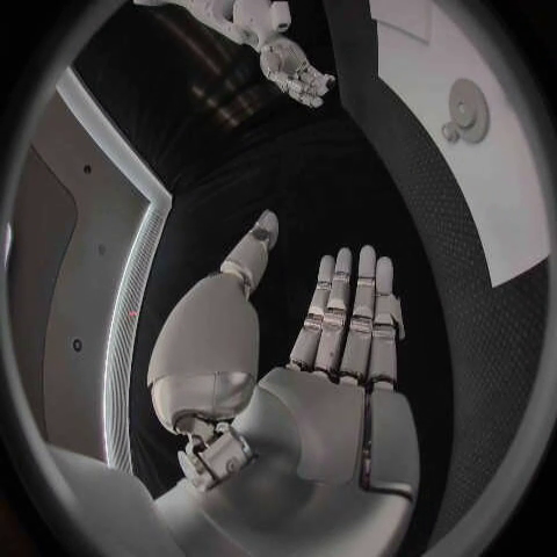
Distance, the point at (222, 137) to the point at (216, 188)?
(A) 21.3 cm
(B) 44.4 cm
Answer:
(B)
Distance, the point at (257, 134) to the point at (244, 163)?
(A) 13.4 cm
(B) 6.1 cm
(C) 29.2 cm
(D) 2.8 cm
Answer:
(C)
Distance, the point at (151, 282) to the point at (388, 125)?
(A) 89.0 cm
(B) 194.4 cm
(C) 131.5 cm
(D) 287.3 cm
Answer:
(B)
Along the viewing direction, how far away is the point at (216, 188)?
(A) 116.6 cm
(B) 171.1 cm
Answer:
(A)
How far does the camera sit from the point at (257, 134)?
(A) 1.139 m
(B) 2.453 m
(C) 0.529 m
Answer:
(A)
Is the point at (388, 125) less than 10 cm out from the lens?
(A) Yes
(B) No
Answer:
(B)
